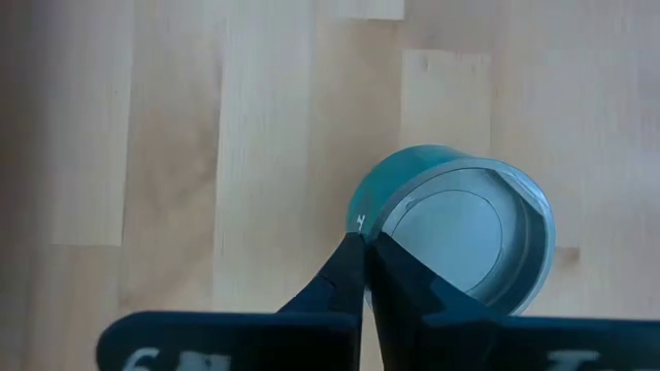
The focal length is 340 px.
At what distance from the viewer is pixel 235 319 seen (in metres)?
0.04

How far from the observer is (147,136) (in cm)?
17.0

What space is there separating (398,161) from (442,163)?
0.02 meters

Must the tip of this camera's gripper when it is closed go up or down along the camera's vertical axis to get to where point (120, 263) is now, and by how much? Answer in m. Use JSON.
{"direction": "down", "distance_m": 0.019}

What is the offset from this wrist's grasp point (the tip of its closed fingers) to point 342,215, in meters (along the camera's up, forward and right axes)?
(0.005, 0.060, -0.005)

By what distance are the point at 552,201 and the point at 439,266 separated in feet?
0.31

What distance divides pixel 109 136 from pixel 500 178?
0.18 meters

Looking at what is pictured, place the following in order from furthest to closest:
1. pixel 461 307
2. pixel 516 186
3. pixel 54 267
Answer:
pixel 54 267 > pixel 516 186 > pixel 461 307

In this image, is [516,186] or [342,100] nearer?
[516,186]

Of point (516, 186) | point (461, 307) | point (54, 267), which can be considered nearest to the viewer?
point (461, 307)

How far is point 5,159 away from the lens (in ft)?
0.56

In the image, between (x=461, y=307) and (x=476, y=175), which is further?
(x=476, y=175)

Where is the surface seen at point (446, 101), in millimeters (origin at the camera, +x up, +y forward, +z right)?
(45, 171, 58)

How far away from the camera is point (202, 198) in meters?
0.17

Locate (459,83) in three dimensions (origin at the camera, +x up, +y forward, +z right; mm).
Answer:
(54, 172, 65)

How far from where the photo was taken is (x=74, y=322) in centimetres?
16.8

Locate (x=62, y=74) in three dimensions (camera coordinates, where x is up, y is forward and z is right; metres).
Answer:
(0.059, 0.171, -0.140)

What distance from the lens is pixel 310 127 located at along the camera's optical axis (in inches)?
6.72

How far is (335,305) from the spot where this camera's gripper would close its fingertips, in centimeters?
5.0

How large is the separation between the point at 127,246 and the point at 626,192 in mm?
258

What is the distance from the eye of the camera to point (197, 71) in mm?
171

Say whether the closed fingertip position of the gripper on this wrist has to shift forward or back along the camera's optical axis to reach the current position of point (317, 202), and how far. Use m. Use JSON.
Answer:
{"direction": "forward", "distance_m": 0.060}

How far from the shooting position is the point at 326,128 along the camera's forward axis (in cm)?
17.1

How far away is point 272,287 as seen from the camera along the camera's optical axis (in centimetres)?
16.9

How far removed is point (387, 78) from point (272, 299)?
0.416ft

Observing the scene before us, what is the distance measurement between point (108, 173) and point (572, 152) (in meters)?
0.24

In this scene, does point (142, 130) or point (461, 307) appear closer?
point (461, 307)
